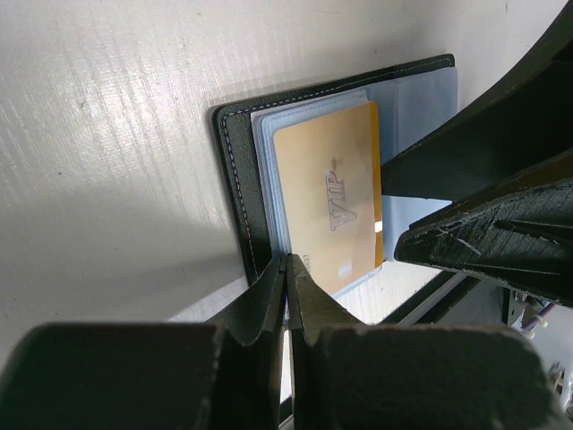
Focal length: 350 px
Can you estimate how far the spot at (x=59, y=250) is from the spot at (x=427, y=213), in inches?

6.6 in

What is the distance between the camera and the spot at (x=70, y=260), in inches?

4.0 in

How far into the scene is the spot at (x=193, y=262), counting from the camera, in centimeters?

12.6 cm

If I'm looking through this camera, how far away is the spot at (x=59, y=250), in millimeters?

98 mm

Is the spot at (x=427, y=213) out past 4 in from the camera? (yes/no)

Yes

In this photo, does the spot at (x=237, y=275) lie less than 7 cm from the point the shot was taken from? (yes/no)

No

